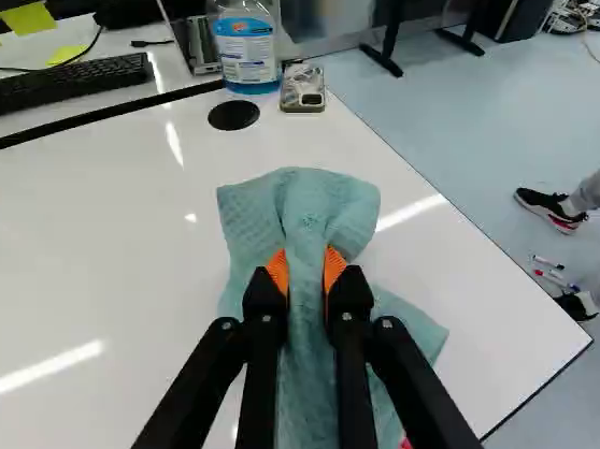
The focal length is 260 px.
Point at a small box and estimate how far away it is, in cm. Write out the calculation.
Pixel: (304, 87)
Edges: (281, 87), (325, 87)
Apparent size = 325 − 281 = 44 px
True size ≈ 8.2 cm
Distance = focal length × true size ÷ apparent size = 260 × 8.2 ÷ 44 = 48.5 cm
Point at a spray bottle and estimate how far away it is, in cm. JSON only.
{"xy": [247, 44], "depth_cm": 41.6}
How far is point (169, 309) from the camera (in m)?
0.253
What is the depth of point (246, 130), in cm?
42.3
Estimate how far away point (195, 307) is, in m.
0.254
